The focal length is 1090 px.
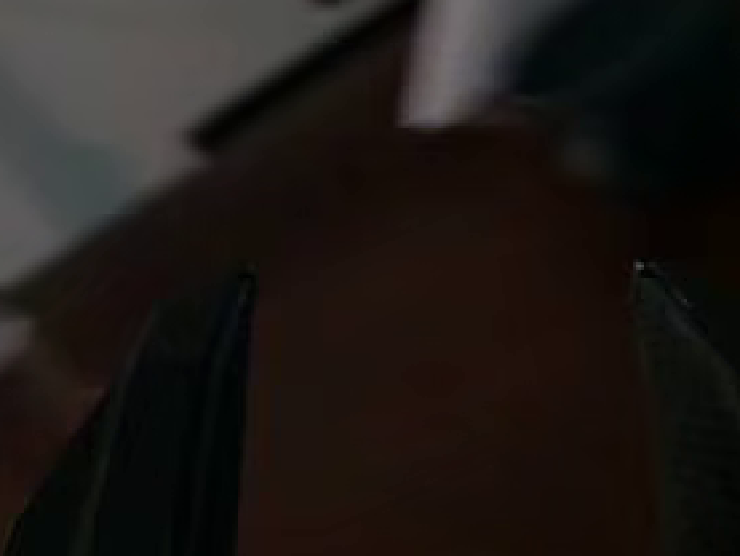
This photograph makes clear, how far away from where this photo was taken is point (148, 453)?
78 mm

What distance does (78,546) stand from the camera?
2.85 inches

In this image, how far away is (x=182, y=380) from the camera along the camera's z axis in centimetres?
8.5

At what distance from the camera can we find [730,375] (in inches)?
3.44

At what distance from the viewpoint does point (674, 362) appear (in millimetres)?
100
